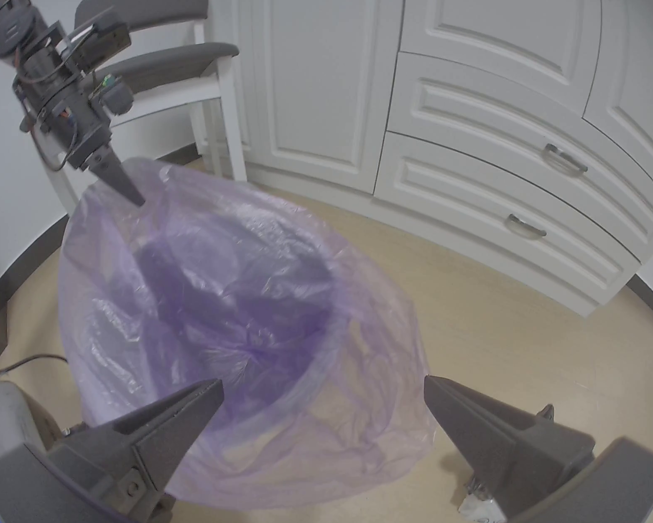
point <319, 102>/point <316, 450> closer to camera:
point <316, 450>
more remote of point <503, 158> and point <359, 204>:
point <359, 204>
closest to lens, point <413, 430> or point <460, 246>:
point <413, 430>
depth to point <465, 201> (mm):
470
